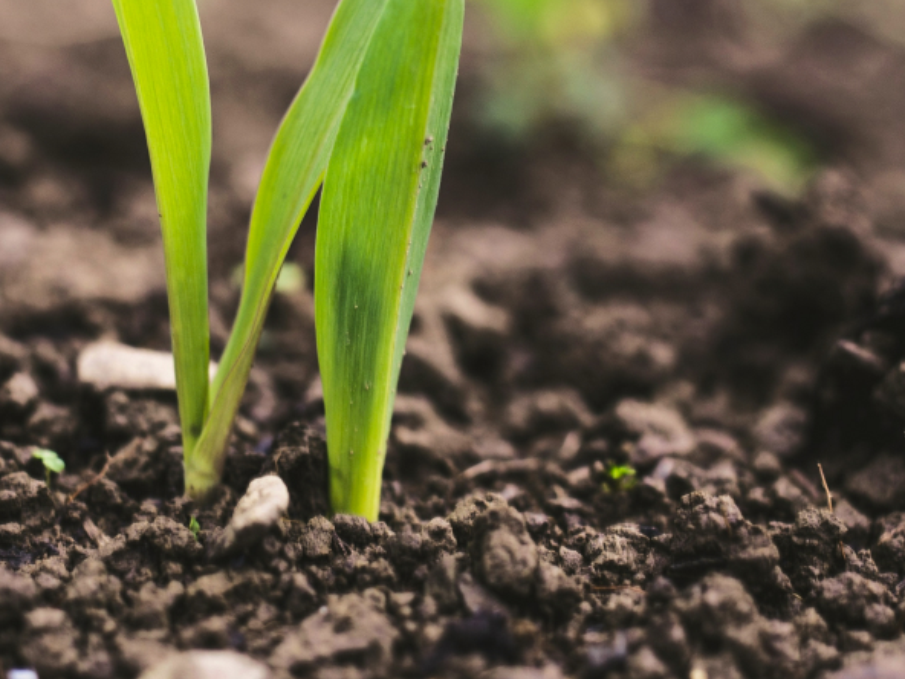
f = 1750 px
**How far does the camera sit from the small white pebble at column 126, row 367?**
Roughly 0.220 meters from the viewpoint.

